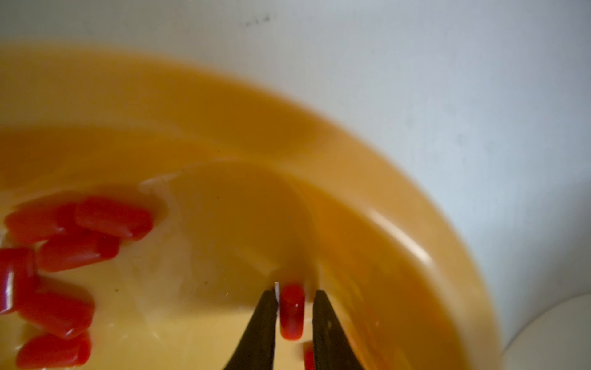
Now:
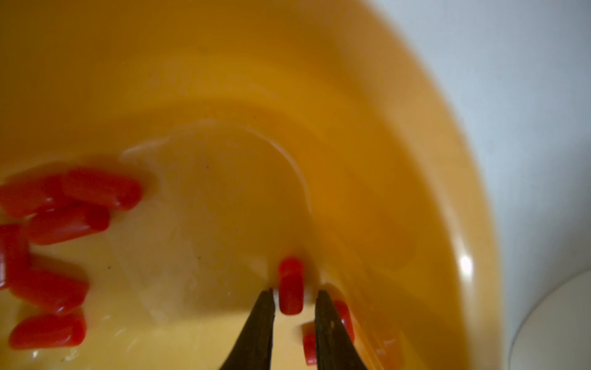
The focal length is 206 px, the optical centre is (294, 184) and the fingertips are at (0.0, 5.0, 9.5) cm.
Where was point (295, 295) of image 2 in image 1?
[298, 320]
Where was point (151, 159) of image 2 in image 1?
[165, 190]
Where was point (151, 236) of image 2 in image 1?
[159, 262]
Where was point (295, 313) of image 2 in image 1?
[295, 337]
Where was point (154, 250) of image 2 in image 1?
[162, 274]
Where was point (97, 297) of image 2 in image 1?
[103, 317]
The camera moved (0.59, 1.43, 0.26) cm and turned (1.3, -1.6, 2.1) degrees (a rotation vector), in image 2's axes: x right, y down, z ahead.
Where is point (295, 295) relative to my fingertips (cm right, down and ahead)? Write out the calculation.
Match in image 1: (298, 320)
Lens distortion: small
Without the rotation = (298, 320) rotated by (-1.3, 1.6, -2.1) degrees = (309, 327)
Shift in y = 327 − 295 = 32 px
Pixels from centre = 327 − 184 = 143 px
Depth = (focal length × move down − pixels from centre × move ahead) ÷ shift = (206 × 1.43 − 143 × 0.26) ÷ 32 = (294.58 − 37.18) ÷ 32 = 257.4 ÷ 32 = 8.0 cm
Right of the camera ≈ 0.0 cm
Down from the camera ≈ 4.1 cm
Offset = (right, down, depth) − fingertips = (0.0, 4.1, 8.0) − (0.0, 5.0, 9.5) = (0.0, -0.9, -1.5) cm
Between the fingers? maybe
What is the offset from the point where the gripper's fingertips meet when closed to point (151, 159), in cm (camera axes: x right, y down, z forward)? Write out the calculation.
Match in image 1: (165, 190)
Lens distortion: small
Without the rotation = (165, 190) rotated by (-1.3, 1.6, -2.1) degrees = (173, 199)
Shift in y = 199 − 159 = 40 px
Pixels from centre = 199 − 184 = 15 px
Depth = (focal length × move down − pixels from centre × move ahead) ÷ shift = (206 × 1.43 − 15 × 0.26) ÷ 40 = (294.58 − 3.9) ÷ 40 = 290.68 ÷ 40 = 7.3 cm
Right of the camera = (x − centre x) × depth ÷ focal length = (151 − 294) × 7.3 ÷ 206 = -5.1 cm
Down from the camera = (y − centre y) × depth ÷ focal length = (159 − 184) × 7.3 ÷ 206 = -0.9 cm
Offset = (right, down, depth) − fingertips = (-5.1, -0.9, 7.3) − (0.0, 5.0, 9.5) = (-5.1, -5.9, -2.2) cm
Between the fingers? no
